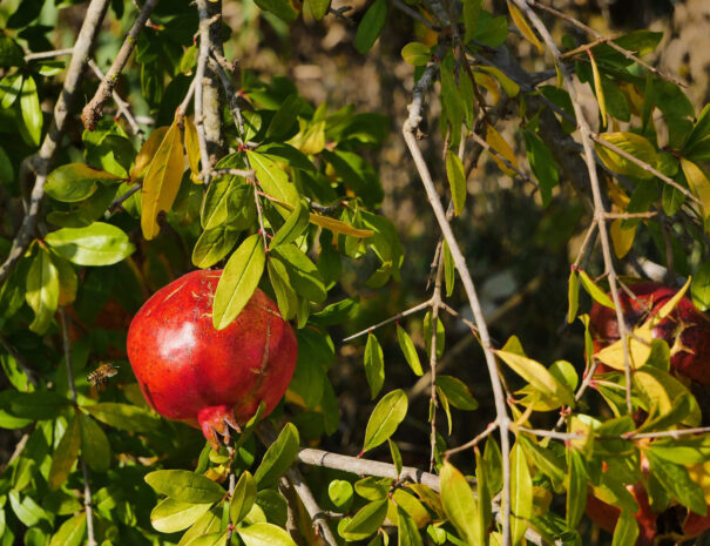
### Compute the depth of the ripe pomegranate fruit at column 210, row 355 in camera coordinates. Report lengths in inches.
24.8 inches.

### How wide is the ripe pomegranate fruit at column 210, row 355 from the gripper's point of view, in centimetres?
8.6 centimetres.

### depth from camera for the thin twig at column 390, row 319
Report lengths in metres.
0.683 metres.

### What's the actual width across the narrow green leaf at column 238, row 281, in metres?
0.018 metres.

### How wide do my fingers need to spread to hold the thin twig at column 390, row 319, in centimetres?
0.2 centimetres.

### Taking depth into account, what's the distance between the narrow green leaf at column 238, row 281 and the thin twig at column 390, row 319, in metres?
0.116 metres.

